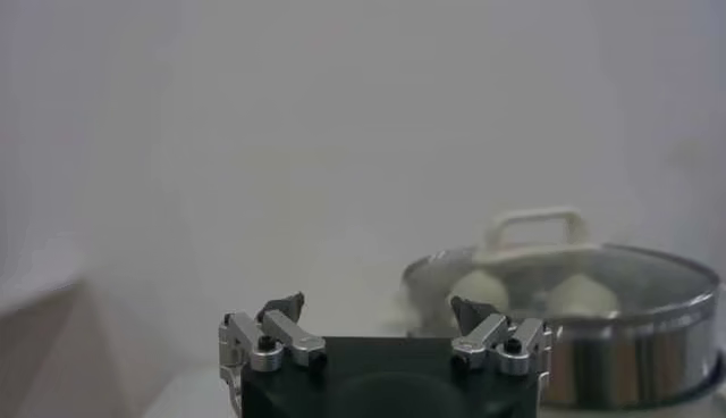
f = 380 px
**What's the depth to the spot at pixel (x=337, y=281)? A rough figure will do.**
29 inches.

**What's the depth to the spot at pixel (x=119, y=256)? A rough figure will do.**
28 inches.

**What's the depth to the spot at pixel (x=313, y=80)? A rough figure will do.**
27 inches.

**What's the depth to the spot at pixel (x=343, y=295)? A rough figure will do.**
30 inches.

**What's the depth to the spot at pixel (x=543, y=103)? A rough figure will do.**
29 inches.

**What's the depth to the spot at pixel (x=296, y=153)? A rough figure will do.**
28 inches.

